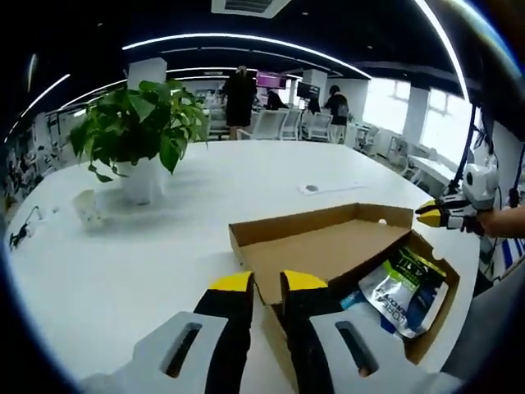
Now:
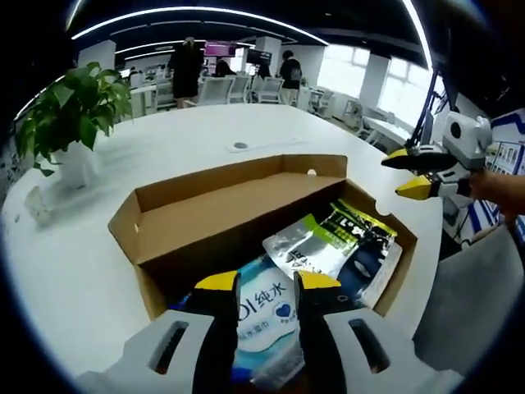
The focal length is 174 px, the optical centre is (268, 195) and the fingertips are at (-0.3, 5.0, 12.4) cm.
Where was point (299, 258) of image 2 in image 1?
[382, 294]
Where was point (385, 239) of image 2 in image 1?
[437, 278]
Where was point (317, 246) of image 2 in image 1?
[393, 285]
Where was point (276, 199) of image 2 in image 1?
[365, 248]
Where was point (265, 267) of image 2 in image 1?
[354, 302]
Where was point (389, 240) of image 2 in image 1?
[440, 279]
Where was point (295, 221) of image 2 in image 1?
[378, 265]
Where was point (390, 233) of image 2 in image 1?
[441, 274]
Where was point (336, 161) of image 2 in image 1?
[405, 214]
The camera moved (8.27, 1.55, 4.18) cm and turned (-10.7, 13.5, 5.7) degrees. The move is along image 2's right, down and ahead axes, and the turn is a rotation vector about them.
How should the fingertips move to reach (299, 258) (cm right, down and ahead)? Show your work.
Match in image 1: (382, 294)
Lens distortion: too large to triangulate
Depth by eye ≈ 17.1 cm
Right of the camera ≈ 3.2 cm
Down from the camera ≈ 6.6 cm
Offset = (right, down, depth) − fingertips = (3.2, 6.6, 17.1) − (-0.3, 5.0, 12.4) = (3.5, 1.6, 4.7) cm
Would the fingertips close on that exact spot? no
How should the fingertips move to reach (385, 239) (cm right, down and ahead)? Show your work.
Match in image 1: (437, 278)
Lens distortion: too large to triangulate
Depth by eye ≈ 19.2 cm
Right of the camera ≈ 16.0 cm
Down from the camera ≈ 6.0 cm
Offset = (right, down, depth) − fingertips = (16.0, 6.0, 19.2) − (-0.3, 5.0, 12.4) = (16.3, 1.0, 6.8) cm
Would the fingertips close on that exact spot? no
